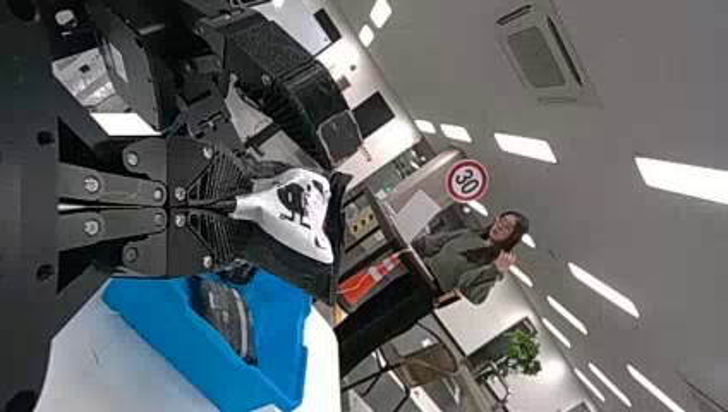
Tell me if pixel (467, 263) is farther away than pixel (169, 321). (yes/no) Answer: Yes
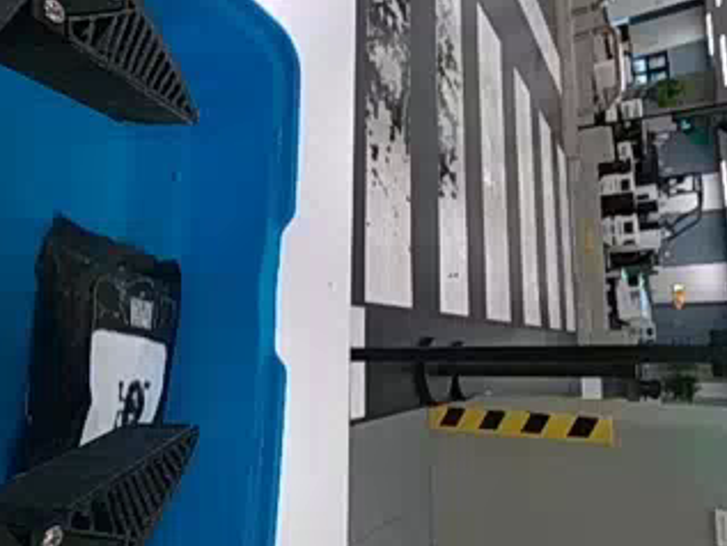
Tell me if pixel (276, 150) is farther away than pixel (574, 526). (yes/no) Answer: No
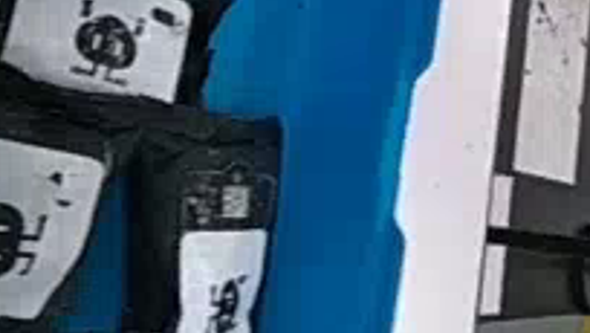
Tell me if pixel (177, 169) is farther away than pixel (235, 59). (yes/no) Answer: No
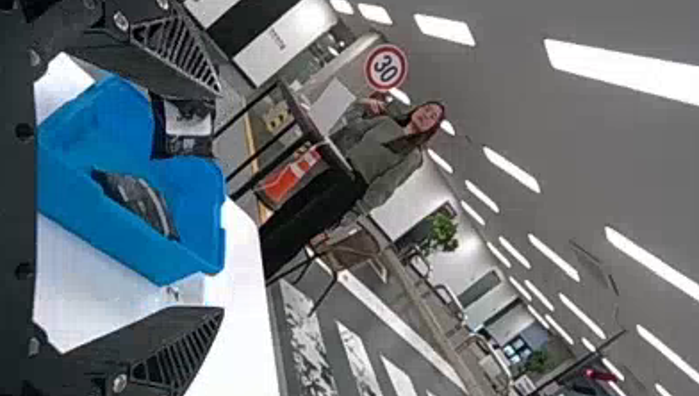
Tell me if pixel (316, 359) is farther away than pixel (159, 168). (yes/no) Answer: Yes
